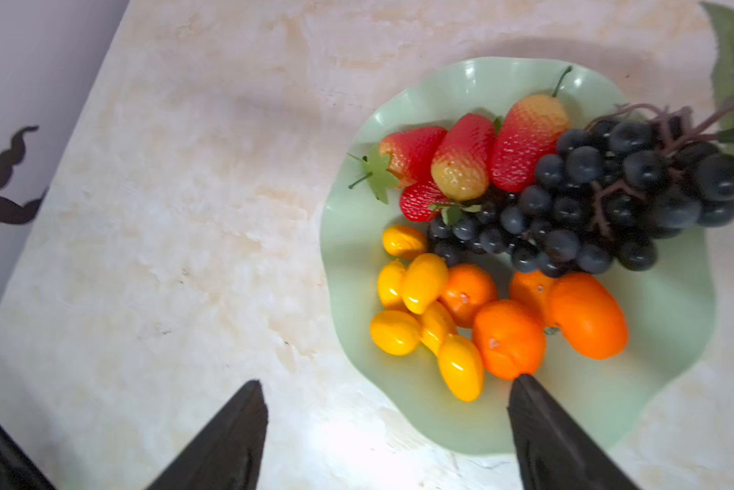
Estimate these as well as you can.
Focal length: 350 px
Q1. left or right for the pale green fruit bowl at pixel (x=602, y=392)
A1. right

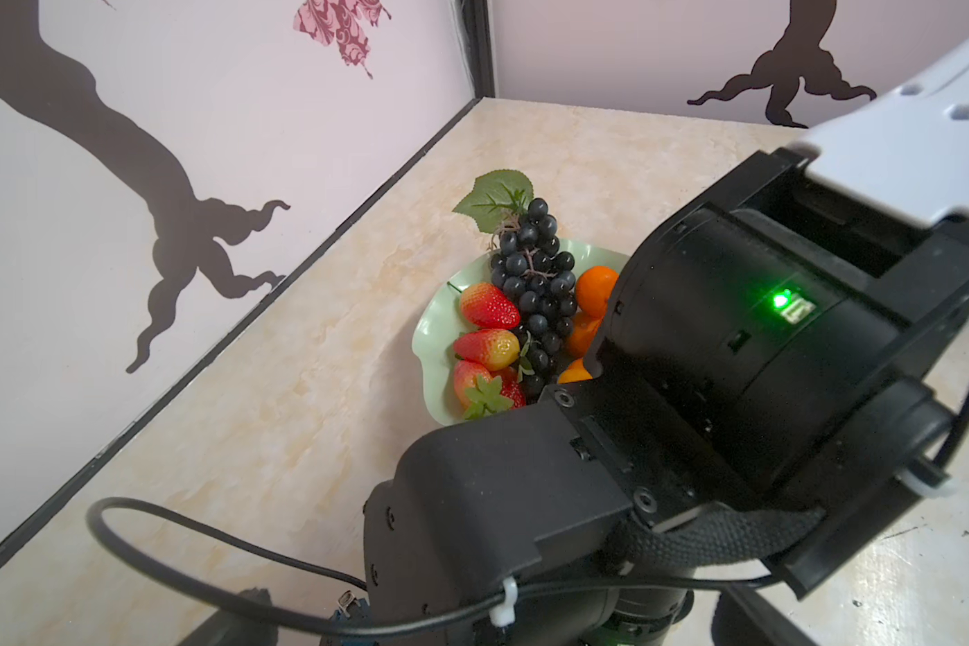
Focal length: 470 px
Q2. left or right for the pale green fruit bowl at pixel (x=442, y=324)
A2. left

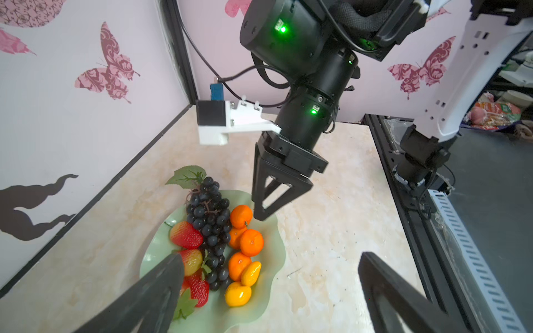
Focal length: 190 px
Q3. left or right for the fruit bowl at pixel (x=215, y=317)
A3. left

